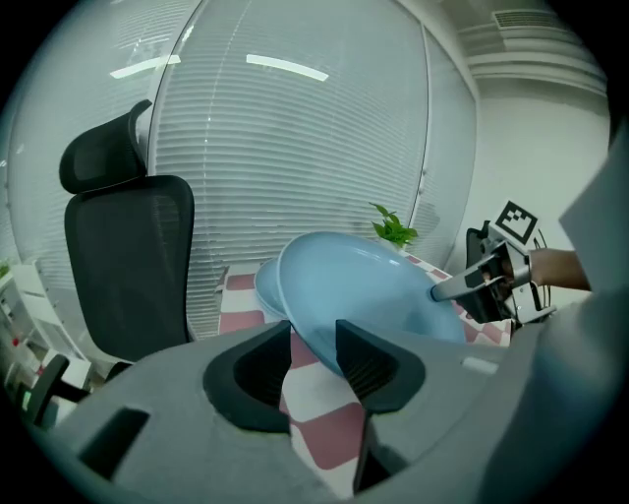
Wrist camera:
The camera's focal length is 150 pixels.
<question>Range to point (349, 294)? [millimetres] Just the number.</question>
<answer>162</answer>
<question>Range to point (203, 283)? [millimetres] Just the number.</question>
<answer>443</answer>
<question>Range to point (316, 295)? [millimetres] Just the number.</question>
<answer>147</answer>
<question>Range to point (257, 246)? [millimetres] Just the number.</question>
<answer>480</answer>
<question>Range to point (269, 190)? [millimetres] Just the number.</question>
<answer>426</answer>
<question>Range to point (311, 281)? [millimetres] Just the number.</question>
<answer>152</answer>
